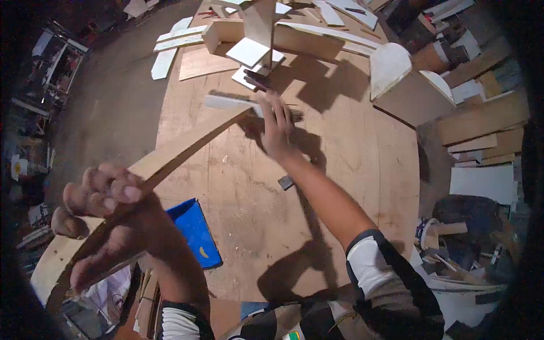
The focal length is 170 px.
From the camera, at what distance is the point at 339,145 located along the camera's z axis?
63.2 cm

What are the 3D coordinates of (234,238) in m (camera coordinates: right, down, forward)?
(-0.129, 0.269, 0.580)

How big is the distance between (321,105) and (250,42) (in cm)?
36.5

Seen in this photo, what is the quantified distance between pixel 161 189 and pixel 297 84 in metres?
0.69

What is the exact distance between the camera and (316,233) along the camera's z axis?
1.937 feet

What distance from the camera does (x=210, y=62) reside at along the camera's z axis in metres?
0.64

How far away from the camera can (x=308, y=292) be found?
0.54m

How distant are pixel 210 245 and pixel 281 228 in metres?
0.27

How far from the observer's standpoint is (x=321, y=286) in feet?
1.81

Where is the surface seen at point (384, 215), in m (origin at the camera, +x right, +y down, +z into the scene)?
(0.499, 0.226, 0.618)

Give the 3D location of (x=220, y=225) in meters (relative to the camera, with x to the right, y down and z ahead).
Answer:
(-0.178, 0.222, 0.583)

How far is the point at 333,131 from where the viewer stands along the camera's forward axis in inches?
25.06

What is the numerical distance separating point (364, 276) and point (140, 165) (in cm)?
36.3

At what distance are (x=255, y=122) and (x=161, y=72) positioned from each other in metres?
0.61

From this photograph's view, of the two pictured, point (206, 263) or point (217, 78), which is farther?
point (217, 78)

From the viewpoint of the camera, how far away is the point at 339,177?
621 mm

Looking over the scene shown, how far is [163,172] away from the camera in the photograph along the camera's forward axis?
16.2 cm

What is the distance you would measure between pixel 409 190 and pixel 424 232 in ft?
3.04

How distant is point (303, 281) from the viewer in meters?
0.56
